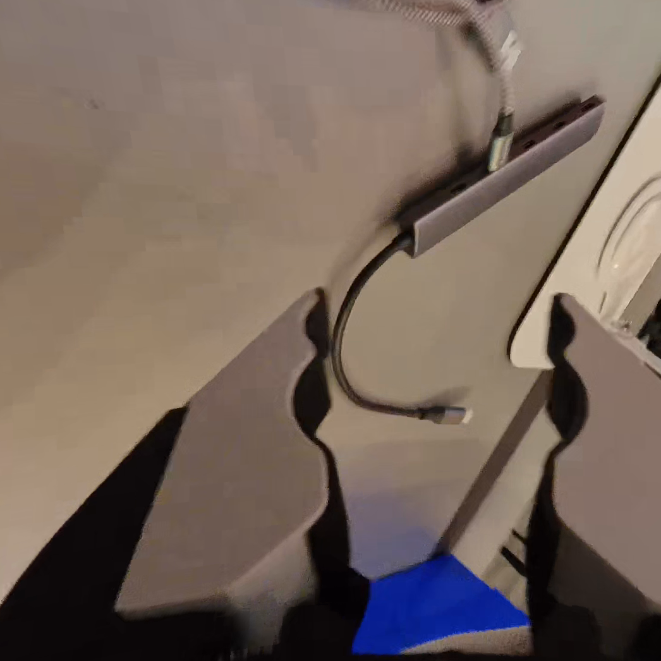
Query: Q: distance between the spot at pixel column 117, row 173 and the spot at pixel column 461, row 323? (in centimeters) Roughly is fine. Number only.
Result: 18
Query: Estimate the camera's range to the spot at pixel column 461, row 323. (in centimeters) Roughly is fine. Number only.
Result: 27
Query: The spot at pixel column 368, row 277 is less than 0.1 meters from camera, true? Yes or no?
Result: no
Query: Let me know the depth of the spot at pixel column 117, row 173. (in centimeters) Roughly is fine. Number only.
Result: 14
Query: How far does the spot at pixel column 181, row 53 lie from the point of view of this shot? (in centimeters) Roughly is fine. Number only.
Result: 13
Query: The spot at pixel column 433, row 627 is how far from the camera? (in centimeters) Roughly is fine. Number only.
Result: 35
